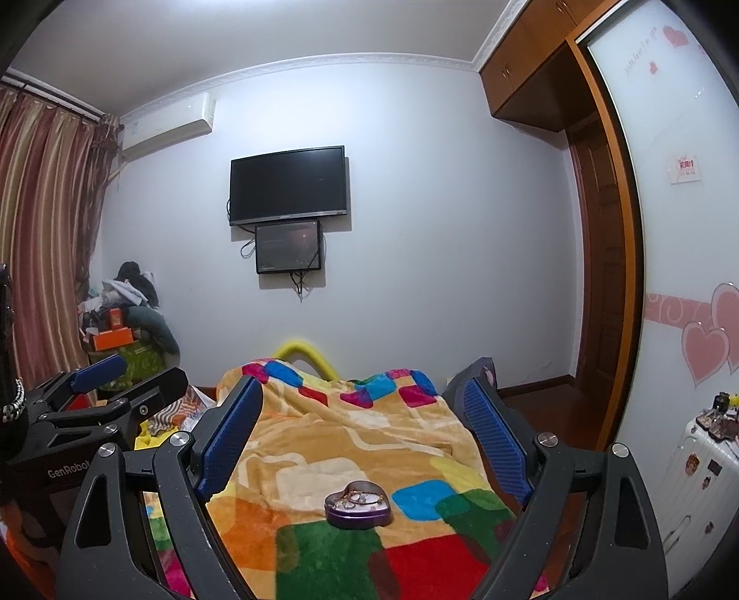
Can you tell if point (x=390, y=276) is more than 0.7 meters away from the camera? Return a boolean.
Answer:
true
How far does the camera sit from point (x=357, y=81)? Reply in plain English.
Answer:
The distance from the camera to point (x=357, y=81) comes out to 1.53 meters.
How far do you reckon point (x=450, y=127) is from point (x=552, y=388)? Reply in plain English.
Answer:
A string stretched from point (x=450, y=127) to point (x=552, y=388) would measure 2.10 meters.
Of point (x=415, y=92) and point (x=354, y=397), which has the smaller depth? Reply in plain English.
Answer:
Between point (x=415, y=92) and point (x=354, y=397), the one closer to the camera is point (x=354, y=397).
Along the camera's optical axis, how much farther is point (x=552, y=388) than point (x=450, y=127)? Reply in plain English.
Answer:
Relative to the camera, point (x=552, y=388) is deeper than point (x=450, y=127) by 0.25 meters.
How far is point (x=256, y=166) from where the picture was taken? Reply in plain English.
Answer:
From the viewpoint of this photo, point (x=256, y=166) is 1.53 meters away.
